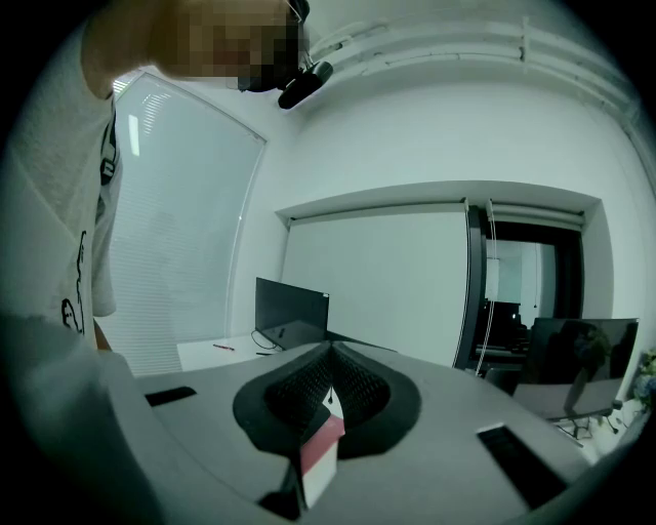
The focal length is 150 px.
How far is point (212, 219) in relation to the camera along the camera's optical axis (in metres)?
0.927

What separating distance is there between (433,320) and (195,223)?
1.550m

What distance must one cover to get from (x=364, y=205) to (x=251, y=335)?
1284 mm

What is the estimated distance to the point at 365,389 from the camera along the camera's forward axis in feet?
0.217

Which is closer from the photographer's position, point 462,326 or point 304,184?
point 462,326

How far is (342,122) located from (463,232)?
1.303m

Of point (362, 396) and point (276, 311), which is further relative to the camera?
point (276, 311)

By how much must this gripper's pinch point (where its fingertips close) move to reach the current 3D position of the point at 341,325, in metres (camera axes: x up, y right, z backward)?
(-0.357, 0.083, -0.856)

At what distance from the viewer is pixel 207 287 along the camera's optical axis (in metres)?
0.914

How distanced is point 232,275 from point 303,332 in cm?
77.4

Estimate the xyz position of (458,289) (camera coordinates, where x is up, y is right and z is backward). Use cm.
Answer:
(-13.5, 64.2, -63.5)

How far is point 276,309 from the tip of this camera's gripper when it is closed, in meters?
0.788

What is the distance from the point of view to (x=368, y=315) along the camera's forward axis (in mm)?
872

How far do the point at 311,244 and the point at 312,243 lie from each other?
13mm

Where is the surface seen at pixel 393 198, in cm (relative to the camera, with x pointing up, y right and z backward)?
(38.3, 37.5, -84.3)

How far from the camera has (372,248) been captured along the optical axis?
3.016 ft

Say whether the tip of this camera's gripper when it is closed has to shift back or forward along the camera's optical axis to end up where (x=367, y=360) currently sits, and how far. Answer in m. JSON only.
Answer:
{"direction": "back", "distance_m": 0.030}

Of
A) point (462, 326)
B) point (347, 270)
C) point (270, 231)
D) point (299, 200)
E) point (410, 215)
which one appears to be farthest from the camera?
point (270, 231)

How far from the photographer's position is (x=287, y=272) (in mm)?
1331

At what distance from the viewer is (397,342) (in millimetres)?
755

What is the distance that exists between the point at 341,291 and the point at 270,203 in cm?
99.0

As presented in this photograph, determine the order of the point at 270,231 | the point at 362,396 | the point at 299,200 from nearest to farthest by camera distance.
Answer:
1. the point at 362,396
2. the point at 299,200
3. the point at 270,231

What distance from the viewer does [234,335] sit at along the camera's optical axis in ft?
3.446

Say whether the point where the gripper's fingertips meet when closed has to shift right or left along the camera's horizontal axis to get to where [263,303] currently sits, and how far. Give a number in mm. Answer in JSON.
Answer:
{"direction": "left", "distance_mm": 407}

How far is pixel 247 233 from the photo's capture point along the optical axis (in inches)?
44.95

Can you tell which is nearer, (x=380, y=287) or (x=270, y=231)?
(x=380, y=287)

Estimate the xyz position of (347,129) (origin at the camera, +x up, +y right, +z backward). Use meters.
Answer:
(1.090, 0.146, -1.030)
